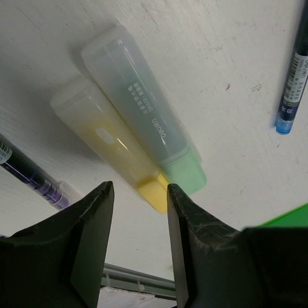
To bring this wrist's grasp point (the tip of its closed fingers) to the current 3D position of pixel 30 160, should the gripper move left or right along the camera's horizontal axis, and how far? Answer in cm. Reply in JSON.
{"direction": "left", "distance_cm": 6.2}

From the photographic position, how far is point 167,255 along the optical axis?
0.29m

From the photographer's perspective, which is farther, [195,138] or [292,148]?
[292,148]

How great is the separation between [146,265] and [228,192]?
0.14 m

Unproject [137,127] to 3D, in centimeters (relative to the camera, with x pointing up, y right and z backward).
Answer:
(1.4, -0.9, -13.3)

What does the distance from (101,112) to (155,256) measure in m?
0.21

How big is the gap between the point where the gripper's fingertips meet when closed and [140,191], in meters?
0.01

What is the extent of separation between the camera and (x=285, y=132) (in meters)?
0.17

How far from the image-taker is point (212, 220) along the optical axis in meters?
0.09

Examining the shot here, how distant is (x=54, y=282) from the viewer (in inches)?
2.44

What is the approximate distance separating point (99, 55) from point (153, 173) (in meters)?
0.07

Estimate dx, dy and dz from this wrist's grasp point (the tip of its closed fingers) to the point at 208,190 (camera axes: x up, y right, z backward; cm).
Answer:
(-1.3, 5.5, -6.5)

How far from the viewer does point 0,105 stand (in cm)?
11.6

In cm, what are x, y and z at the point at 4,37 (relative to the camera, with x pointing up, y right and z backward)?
(4.6, -5.9, -9.7)

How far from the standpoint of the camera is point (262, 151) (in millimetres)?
195

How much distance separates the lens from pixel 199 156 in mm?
179

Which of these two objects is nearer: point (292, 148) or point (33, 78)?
point (33, 78)

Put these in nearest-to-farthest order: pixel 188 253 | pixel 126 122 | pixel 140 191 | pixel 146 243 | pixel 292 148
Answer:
pixel 188 253 < pixel 126 122 < pixel 140 191 < pixel 292 148 < pixel 146 243

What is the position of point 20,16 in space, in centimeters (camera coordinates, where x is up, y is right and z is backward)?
(5.2, -5.1, -9.4)

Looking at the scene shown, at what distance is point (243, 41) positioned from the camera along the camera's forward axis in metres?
0.13

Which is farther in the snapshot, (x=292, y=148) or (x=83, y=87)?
(x=292, y=148)

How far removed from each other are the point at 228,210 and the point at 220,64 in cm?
16.0

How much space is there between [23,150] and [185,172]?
0.313 feet

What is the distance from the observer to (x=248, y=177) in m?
0.22

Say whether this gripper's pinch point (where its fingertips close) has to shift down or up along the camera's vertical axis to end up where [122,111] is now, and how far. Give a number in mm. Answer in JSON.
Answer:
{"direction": "up", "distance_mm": 40}

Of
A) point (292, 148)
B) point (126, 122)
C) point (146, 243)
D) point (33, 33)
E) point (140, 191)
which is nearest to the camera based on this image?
point (33, 33)

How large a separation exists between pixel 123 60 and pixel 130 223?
0.486 feet
